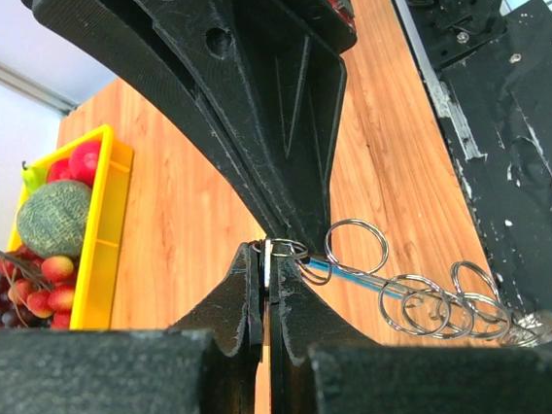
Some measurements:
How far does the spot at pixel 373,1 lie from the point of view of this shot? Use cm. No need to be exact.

49 centimetres.

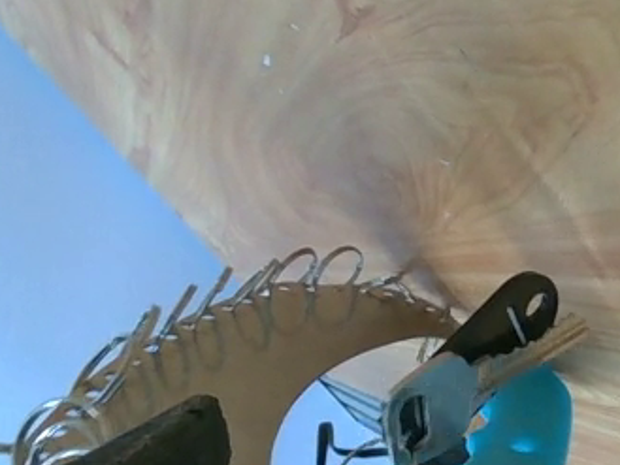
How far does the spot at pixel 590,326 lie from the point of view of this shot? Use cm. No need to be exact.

20 centimetres.

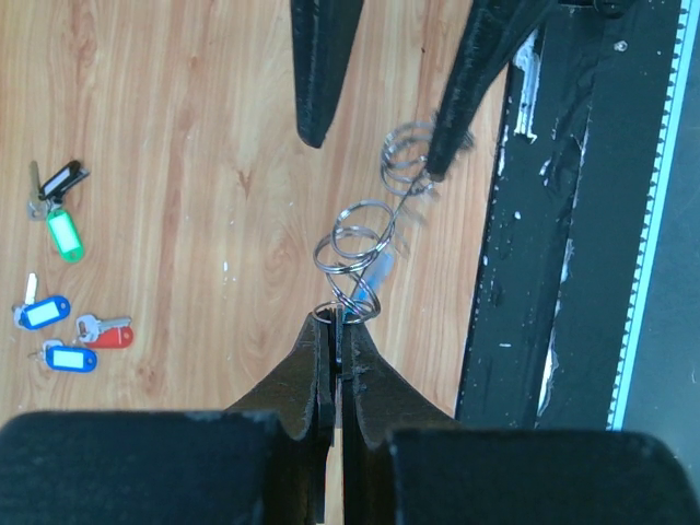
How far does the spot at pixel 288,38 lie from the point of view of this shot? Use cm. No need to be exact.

39 centimetres.

